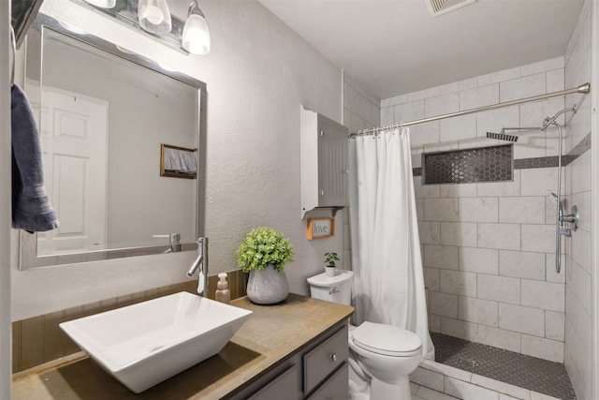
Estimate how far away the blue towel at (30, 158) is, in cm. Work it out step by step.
Edge pixels: (20, 87), (22, 230)
True size ≈ 27.0 cm
Apparent size = √((22 - 20)² + (230 - 87)²) = 143 px
Focal length ≈ 300 px
Depth = focal length × true size / apparent size = 300 × 27.0 / 143 = 56.6 cm
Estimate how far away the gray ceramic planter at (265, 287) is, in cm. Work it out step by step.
Edge pixels: (246, 287), (289, 287)
True size ≈ 21.3 cm
Apparent size = 289 - 246 = 43 px
Depth = focal length × true size / apparent size = 300 × 21.3 / 43 = 148.6 cm
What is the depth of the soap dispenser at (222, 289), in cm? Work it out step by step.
Edge pixels: (222, 272), (222, 302)
True size ≈ 13.9 cm
Apparent size = 302 - 272 = 30 px
Depth = focal length × true size / apparent size = 300 × 13.9 / 30 = 139.0 cm
